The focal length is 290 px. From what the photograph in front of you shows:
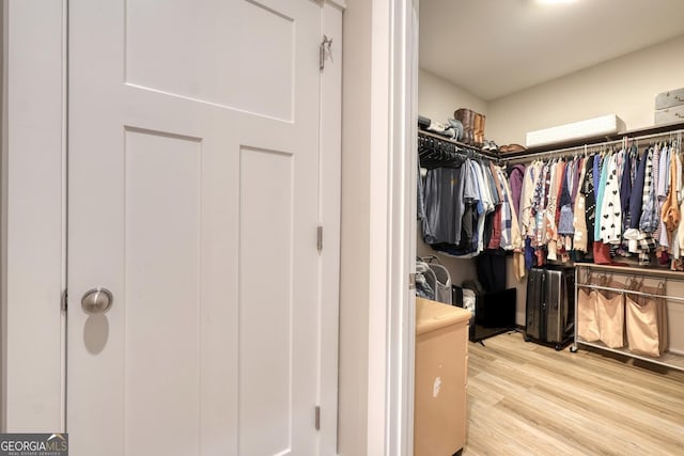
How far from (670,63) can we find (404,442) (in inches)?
138

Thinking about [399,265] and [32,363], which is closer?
[32,363]

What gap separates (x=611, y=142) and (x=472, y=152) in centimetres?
112

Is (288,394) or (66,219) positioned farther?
(288,394)

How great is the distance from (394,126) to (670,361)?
302 cm

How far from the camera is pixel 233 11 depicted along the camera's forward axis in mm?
964

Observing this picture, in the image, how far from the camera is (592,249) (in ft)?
8.57

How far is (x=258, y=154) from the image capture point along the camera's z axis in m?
1.03

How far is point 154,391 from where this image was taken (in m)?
0.86

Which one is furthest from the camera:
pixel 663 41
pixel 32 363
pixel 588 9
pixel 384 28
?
pixel 663 41

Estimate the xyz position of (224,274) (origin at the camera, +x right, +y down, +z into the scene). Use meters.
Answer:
(-0.39, 0.16, 0.97)

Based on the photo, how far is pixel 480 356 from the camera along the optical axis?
8.34 feet

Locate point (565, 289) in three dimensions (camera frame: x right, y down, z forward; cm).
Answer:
(206, 57, 269)

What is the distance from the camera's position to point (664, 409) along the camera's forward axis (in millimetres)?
1798

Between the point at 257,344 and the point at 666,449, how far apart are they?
6.97ft

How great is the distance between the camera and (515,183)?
3.03m

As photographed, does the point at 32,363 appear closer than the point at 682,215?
Yes

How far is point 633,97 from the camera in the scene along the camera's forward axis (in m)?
2.56

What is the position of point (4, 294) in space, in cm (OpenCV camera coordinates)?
(-78, 15, 67)

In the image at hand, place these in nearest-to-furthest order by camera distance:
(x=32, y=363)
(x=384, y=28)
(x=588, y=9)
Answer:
(x=32, y=363)
(x=384, y=28)
(x=588, y=9)

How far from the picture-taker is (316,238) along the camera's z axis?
117 cm

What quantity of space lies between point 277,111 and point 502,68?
2.73m

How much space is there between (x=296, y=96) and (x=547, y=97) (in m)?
3.16
